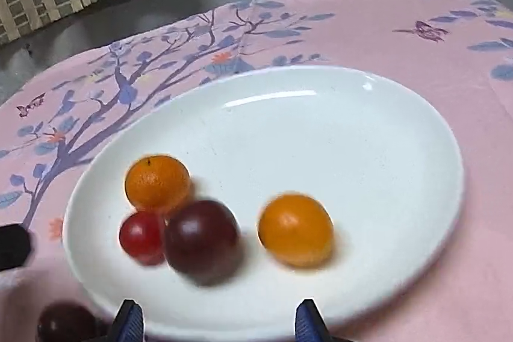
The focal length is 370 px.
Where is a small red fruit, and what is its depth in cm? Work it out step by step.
Location: (141, 236)
Opposite edges: (141, 211), (141, 264)
Span in the image = 264 - 211 = 53 px
Real span ~ 3.1 cm
Distance = focal length * real span / span in the image = 370 * 3.1 / 53 = 21.6 cm
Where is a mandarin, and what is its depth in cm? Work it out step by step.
Location: (156, 183)
Opposite edges: (129, 201), (183, 165)
Span in the image = sqrt((183 - 129)**2 + (201 - 165)**2) = 65 px
Real span ~ 4.3 cm
Distance = focal length * real span / span in the image = 370 * 4.3 / 65 = 24.5 cm
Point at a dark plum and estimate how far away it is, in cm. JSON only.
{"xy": [202, 242], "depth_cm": 17.9}
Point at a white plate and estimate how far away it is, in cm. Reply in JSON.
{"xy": [369, 143], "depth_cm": 24.0}
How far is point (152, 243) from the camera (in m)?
0.206
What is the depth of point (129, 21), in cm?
103.9
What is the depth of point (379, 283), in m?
0.144
